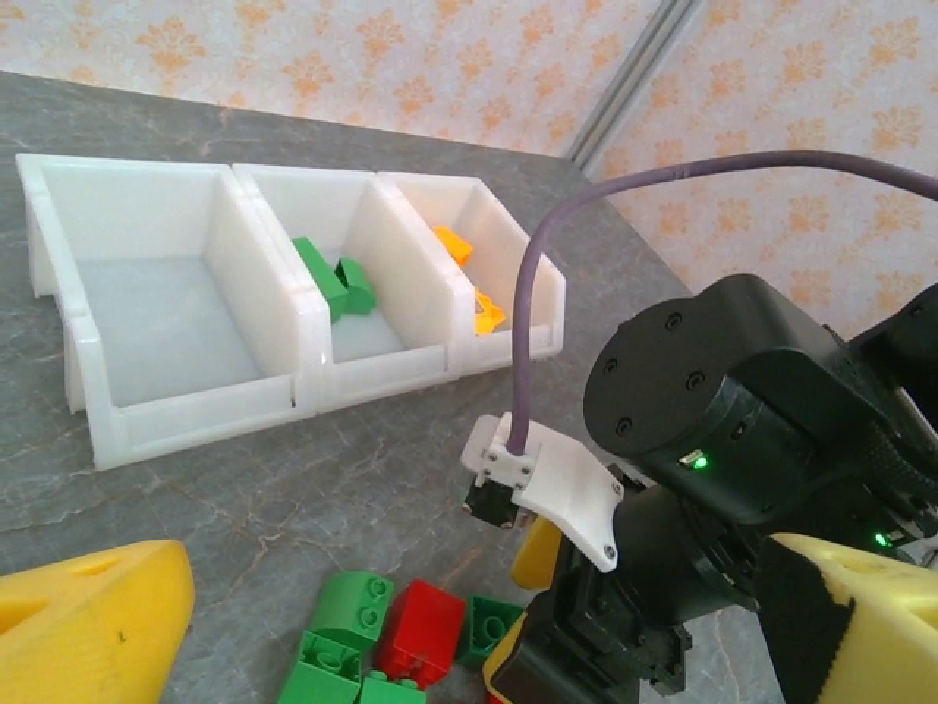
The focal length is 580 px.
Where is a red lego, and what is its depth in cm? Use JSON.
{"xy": [418, 644], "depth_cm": 28.7}
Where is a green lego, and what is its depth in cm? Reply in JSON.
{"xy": [353, 602], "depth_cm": 29.0}
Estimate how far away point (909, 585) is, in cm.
7.0
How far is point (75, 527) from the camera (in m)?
0.282
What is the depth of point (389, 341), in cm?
46.5
